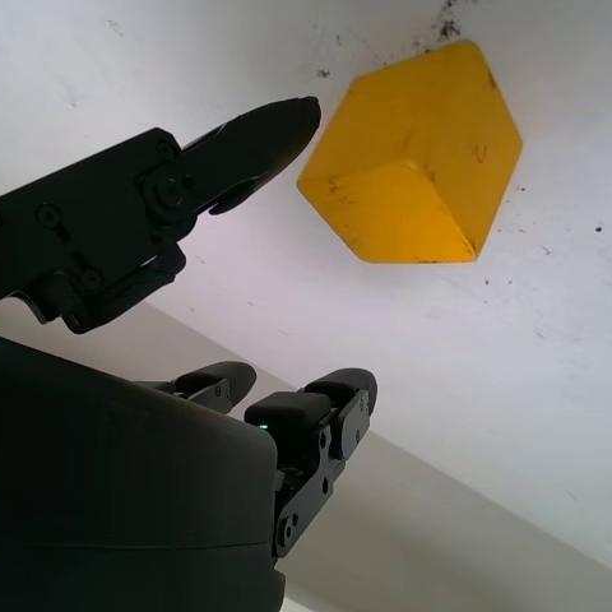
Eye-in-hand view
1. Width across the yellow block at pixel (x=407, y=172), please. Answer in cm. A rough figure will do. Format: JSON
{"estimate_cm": 6}
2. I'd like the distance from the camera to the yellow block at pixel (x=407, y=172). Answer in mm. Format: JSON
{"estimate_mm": 138}
